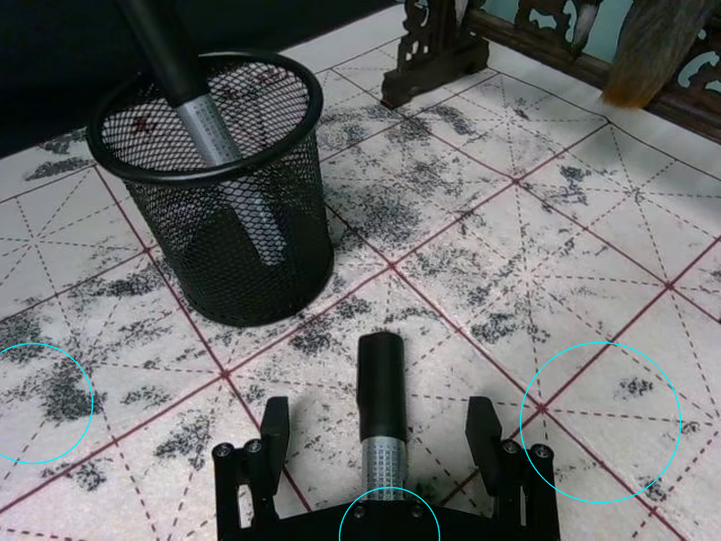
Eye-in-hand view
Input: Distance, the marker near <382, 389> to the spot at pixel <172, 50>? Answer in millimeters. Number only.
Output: 155
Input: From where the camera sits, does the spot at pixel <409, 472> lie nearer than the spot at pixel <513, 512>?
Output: No.
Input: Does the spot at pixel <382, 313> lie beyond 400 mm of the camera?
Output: No.
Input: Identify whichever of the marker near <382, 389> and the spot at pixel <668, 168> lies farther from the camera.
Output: spot at pixel <668, 168>
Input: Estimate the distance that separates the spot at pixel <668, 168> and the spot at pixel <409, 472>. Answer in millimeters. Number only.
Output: 249
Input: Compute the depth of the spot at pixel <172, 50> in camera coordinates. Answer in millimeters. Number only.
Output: 167
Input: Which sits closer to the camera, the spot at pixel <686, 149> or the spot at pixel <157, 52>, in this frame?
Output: spot at pixel <157, 52>
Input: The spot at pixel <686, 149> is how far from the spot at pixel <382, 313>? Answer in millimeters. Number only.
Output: 236
